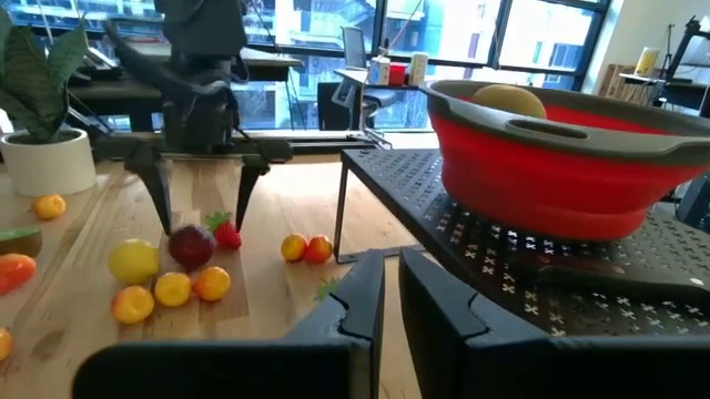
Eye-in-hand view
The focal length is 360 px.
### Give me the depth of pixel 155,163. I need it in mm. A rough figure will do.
about 343 mm

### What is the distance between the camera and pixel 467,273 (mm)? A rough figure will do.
about 193 mm

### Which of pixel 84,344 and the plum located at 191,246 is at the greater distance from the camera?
the plum located at 191,246

